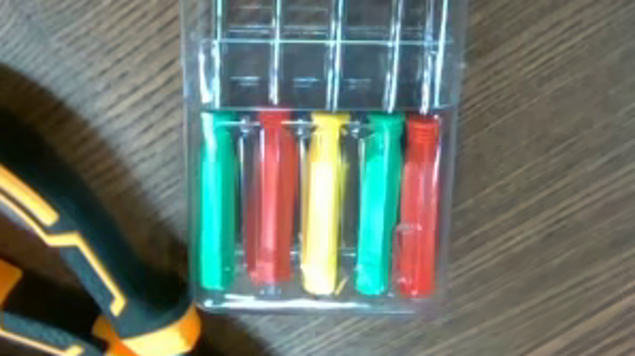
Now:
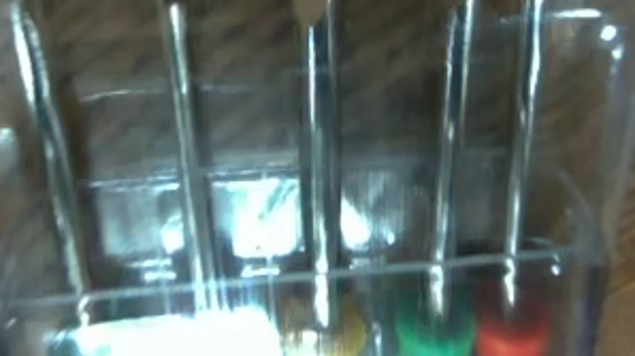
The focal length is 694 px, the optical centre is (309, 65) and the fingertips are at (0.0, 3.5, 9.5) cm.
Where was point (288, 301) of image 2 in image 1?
[316, 100]
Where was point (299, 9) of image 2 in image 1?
out of view
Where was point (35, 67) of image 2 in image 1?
out of view
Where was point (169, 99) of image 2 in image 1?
out of view
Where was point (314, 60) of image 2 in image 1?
out of view
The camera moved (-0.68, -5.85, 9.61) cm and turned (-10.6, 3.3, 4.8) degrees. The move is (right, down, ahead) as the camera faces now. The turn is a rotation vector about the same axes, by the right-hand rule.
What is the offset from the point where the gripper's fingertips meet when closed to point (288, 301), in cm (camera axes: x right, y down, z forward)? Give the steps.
In image 1: (316, 100)
Lens distortion: small
With the camera's turn undone = (316, 100) rotated by (10.6, -3.3, -4.8) degrees = (273, -28)
Disparity in y = -28 − 301 = -329 px
Pixels from centre = -28 − 65 = -93 px
Depth = (focal length × move down − pixels from centre × move ahead) ÷ disparity = (694 × (-5.85) − (-93) × 9.61) ÷ (-329) = (-4059.9 − (-893.73)) ÷ (-329) = -3166.17 ÷ (-329) = 9.6 cm
Right of the camera = (x − centre x) × depth ÷ focal length = (288 − 309) × 9.6 ÷ 694 = -0.3 cm
Down from the camera = (y − centre y) × depth ÷ focal length = (301 − 65) × 9.6 ÷ 694 = 3.3 cm
From the fingertips = (right, down, depth) − fingertips = (-0.3, 3.3, 9.6) − (0.0, 3.5, 9.5) = (-0.3, -0.2, 0.1) cm
Between the fingers? yes
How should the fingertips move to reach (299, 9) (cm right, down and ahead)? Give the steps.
In image 1: out of view, so can't triangulate
Depth ≈ 8.2 cm
Right of the camera = (x − centre x) × depth ÷ focal length = (299 − 309) × 8.2 ÷ 694 = -0.1 cm
Down from the camera = (y − centre y) × depth ÷ focal length = (9 − 65) × 8.2 ÷ 694 = -0.7 cm
From the fingertips = (right, down, depth) − fingertips = (-0.1, -0.7, 8.2) − (0.0, 3.5, 9.5) = (-0.1, -4.2, -1.3) cm
Between the fingers? no
